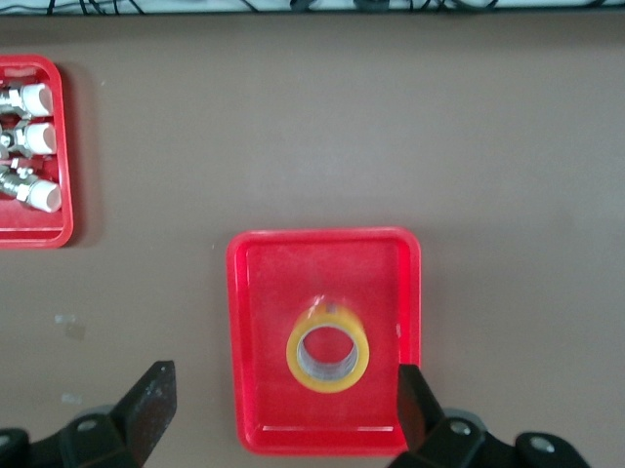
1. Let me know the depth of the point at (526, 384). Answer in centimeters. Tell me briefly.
Close to 55.1 centimetres.
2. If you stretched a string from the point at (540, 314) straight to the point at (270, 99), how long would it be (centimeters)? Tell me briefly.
Approximately 49.2 centimetres.
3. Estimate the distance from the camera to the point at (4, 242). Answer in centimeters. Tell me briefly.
The camera is 55.2 centimetres from the point at (4, 242).
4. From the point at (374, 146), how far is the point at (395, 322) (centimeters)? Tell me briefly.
approx 25.5 centimetres
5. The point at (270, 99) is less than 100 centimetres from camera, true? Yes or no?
Yes
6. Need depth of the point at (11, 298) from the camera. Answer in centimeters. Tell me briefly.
It's roughly 58.3 centimetres from the lens.
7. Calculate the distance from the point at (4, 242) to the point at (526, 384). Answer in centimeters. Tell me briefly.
Close to 79.8 centimetres.
